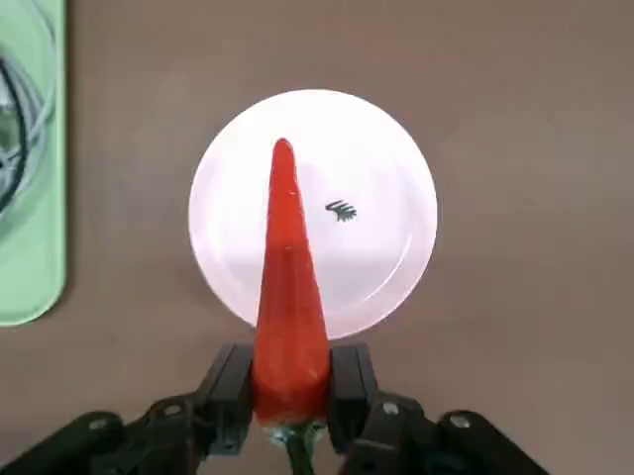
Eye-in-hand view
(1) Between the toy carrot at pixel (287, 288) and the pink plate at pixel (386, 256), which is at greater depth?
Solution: the pink plate
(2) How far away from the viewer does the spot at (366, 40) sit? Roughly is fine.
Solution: 298 millimeters
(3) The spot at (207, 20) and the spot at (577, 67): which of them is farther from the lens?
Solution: the spot at (577, 67)
